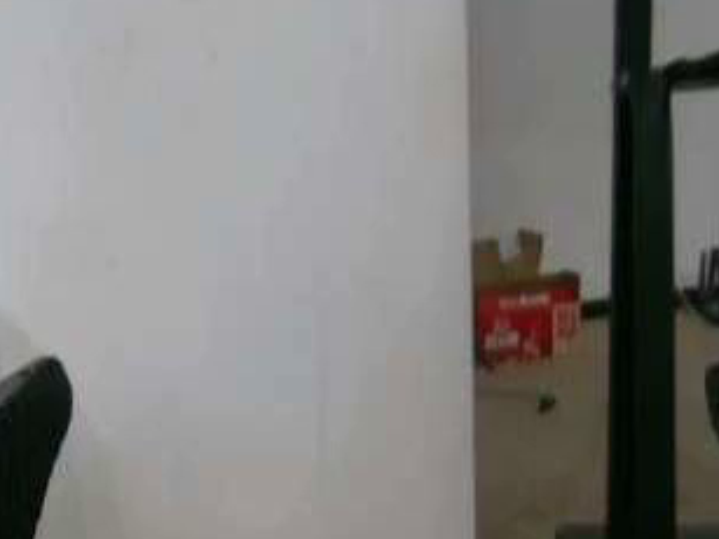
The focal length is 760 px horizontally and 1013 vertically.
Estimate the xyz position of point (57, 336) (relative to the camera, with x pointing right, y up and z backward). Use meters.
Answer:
(-0.212, -0.035, -0.517)

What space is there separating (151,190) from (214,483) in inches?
6.50

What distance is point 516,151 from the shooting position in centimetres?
254.7

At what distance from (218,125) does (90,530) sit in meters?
0.24

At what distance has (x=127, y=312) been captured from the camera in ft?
1.73

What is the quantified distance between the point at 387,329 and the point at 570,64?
7.072 ft

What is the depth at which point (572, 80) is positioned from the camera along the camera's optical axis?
2.57 metres

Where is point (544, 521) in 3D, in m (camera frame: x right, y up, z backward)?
(0.337, -0.350, -1.402)

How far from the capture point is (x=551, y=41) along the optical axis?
2.54m

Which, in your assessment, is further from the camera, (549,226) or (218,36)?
(549,226)

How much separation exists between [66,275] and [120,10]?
139 millimetres

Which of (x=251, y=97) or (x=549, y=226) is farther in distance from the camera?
(x=549, y=226)

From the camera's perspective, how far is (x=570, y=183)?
2585 millimetres

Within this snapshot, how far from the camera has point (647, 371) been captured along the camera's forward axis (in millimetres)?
877

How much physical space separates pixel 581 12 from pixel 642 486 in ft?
6.21

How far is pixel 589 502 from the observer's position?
144.5cm

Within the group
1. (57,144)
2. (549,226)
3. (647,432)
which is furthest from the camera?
(549,226)

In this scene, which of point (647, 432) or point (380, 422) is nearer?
point (380, 422)

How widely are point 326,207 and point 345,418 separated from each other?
11.9 cm

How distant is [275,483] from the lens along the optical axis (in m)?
0.56

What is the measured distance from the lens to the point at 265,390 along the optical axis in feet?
1.82

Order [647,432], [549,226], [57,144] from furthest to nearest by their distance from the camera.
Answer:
1. [549,226]
2. [647,432]
3. [57,144]

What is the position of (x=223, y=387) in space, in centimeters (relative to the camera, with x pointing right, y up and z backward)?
(-10.0, -6.5, -54.7)
